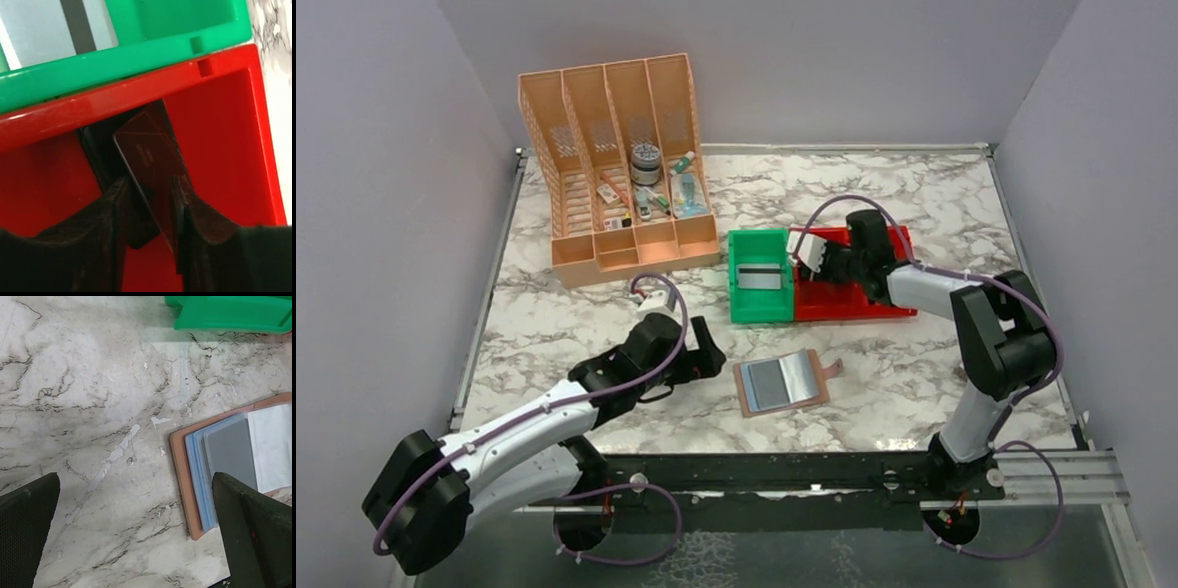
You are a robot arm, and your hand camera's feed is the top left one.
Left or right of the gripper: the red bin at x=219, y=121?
My answer: right.
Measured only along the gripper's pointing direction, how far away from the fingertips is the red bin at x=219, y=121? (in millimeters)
22 mm from the fingertips.
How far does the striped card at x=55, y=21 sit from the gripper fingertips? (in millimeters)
My estimate: 103 mm.
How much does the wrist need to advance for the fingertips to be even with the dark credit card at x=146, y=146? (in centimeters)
Approx. 2.8 cm.
